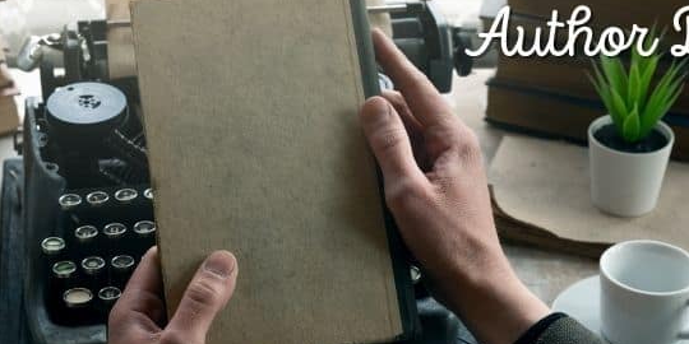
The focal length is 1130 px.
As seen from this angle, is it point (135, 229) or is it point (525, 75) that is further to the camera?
point (525, 75)

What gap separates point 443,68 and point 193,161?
43 centimetres

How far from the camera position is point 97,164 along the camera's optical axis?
3.44 feet

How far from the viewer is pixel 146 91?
0.81 m

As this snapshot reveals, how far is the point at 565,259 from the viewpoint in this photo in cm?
114

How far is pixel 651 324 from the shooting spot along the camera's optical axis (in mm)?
958

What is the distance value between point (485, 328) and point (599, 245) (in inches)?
12.2

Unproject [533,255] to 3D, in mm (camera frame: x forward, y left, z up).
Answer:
(1144, -189, -84)

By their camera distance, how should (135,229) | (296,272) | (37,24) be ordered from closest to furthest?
(296,272) < (135,229) < (37,24)

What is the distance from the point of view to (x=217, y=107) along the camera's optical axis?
0.82m

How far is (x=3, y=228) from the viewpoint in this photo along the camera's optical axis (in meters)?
1.13

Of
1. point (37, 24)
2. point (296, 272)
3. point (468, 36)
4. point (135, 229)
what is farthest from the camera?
point (37, 24)

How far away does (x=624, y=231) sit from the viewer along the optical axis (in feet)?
3.78

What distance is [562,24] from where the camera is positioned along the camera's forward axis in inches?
49.6

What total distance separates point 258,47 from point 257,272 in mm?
167

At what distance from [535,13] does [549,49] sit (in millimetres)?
43

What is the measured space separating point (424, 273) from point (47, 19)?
2.68ft

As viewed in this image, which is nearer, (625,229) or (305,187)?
(305,187)

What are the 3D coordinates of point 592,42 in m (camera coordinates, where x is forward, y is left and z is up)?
(1.26, -0.27, 0.14)

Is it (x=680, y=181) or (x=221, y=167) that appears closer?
(x=221, y=167)

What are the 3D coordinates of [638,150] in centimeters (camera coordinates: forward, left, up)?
(116, -30, 2)

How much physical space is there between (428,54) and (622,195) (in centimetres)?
24

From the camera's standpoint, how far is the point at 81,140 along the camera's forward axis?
1031 millimetres
